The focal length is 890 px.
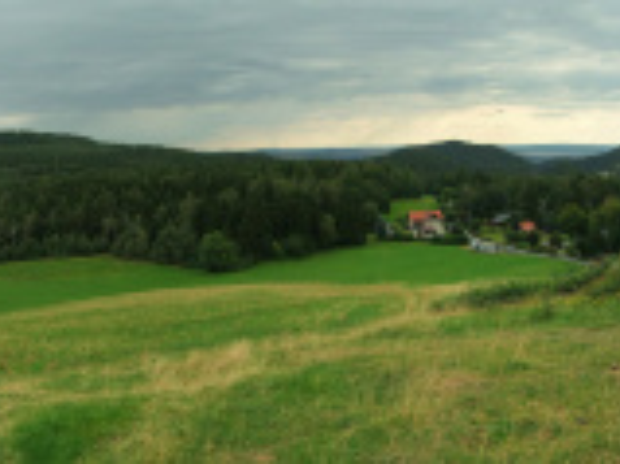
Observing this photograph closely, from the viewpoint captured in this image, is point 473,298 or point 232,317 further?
point 232,317

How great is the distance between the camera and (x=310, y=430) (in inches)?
394

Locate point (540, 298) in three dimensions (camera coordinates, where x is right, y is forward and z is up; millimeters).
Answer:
(5437, 20140, -1545)

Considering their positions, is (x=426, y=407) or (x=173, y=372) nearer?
(x=426, y=407)

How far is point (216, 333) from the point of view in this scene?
27.0m

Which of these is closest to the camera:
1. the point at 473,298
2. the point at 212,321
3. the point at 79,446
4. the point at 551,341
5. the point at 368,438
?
the point at 368,438

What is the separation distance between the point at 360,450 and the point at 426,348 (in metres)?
5.67

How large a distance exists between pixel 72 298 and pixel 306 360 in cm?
5758

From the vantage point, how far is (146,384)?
15.6 metres

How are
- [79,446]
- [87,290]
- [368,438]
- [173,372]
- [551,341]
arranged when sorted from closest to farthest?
[368,438] → [79,446] → [551,341] → [173,372] → [87,290]

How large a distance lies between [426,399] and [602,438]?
2.83 metres

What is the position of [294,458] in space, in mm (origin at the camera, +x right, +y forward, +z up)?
(-55, 9100, -2230)

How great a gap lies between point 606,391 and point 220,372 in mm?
7692

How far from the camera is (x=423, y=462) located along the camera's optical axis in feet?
26.8

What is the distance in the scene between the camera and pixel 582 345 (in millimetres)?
12343

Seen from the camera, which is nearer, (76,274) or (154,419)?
(154,419)

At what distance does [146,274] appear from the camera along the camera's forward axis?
281 feet

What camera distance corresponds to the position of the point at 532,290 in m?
21.0

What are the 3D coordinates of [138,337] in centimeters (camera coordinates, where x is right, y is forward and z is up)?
(-467, 2864, -313)

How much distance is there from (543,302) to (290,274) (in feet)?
198

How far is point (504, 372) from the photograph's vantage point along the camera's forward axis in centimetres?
1123

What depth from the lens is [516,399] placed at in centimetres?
971

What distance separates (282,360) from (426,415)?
613 centimetres
